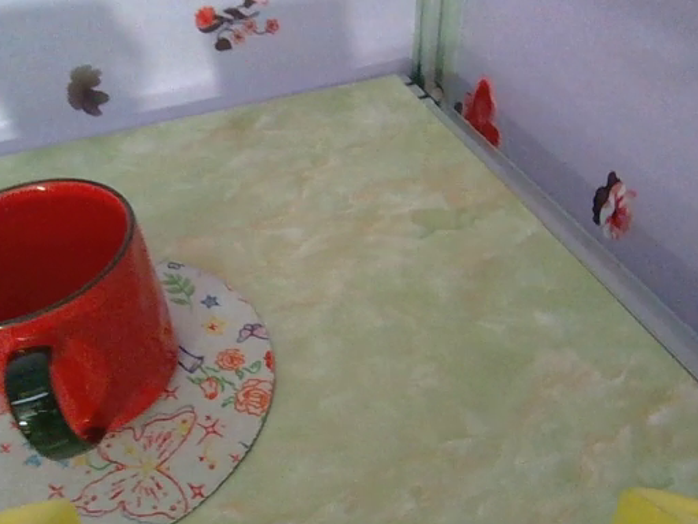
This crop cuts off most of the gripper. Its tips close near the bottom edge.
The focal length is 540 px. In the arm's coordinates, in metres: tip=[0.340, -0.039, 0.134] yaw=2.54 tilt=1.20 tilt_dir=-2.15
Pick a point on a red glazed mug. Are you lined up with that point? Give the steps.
Red glazed mug: at (32, 298)
Going straight down, the gripper lands: below the picture
Offset right in the picture ≈ -0.154 m
Offset up in the picture ≈ 0.147 m
Picture right, in the arm's axes = (cos(yaw), sin(yaw)) = (cos(2.54), sin(2.54)) = (-0.824, 0.566)
Picture up, in the arm's axes = (-sin(yaw), cos(yaw)) = (-0.566, -0.824)
Move = offset right * picture right + offset up * picture up = -0.154 * (-0.824, 0.566) + 0.147 * (-0.566, -0.824) = (0.044, -0.208) m
New position = tip + move = (0.340, -0.039) + (0.044, -0.208) = (0.384, -0.247) m
Distance to move = sqrt(0.044^2 + (-0.208)^2) = 0.213 m
Lined up (within 0.02 m)? 0.213 >= 0.02, so no
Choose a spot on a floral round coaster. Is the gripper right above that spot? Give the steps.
Floral round coaster: at (189, 449)
Going straight down, the gripper lands: below the picture
Offset right in the picture ≈ -0.075 m
Offset up in the picture ≈ 0.085 m
Picture right, in the arm's axes = (cos(yaw), sin(yaw)) = (cos(2.54), sin(2.54)) = (-0.824, 0.566)
Picture up, in the arm's axes = (-sin(yaw), cos(yaw)) = (-0.566, -0.824)
Move = offset right * picture right + offset up * picture up = -0.075 * (-0.824, 0.566) + 0.085 * (-0.566, -0.824) = (0.014, -0.112) m
New position = tip + move = (0.340, -0.039) + (0.014, -0.112) = (0.354, -0.151) m
Distance to move = sqrt(0.014^2 + (-0.112)^2) = 0.113 m
Lined up (within 0.02 m)? 0.113 >= 0.02, so no
